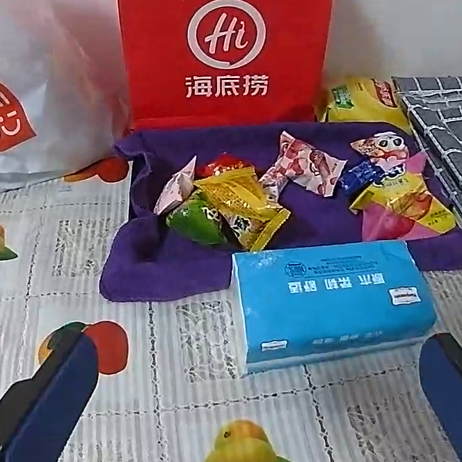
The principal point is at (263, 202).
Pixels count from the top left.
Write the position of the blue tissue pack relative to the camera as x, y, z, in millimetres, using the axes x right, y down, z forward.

(47, 62, 315)

